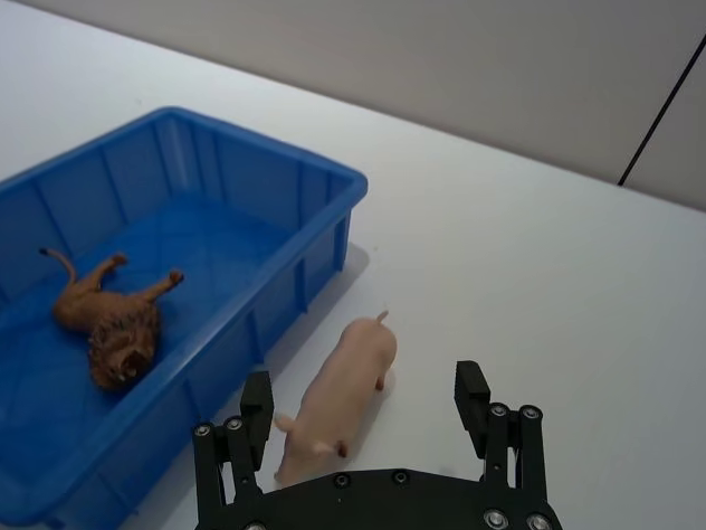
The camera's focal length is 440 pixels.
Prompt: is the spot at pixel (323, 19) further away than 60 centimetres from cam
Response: No.

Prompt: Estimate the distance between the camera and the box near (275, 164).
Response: 30.2 centimetres.

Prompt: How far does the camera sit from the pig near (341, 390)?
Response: 19.6 centimetres.

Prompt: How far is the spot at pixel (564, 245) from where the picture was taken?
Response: 35.7 centimetres.

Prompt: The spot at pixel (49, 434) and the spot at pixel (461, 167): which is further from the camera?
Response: The spot at pixel (461, 167).

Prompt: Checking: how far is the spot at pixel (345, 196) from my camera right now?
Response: 26.0 centimetres.

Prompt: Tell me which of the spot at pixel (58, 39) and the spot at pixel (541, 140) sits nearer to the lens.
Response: The spot at pixel (541, 140).

